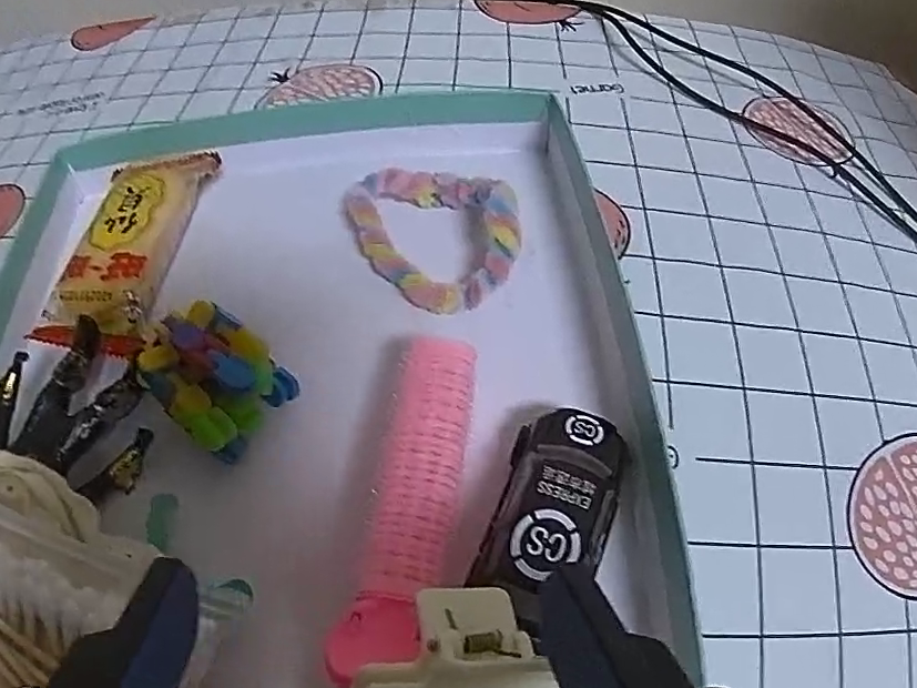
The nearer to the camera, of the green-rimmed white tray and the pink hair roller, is the pink hair roller.
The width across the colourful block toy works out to 0.044 metres.
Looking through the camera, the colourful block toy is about 0.205 metres away.
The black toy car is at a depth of 0.169 metres.
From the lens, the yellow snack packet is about 0.246 metres away.
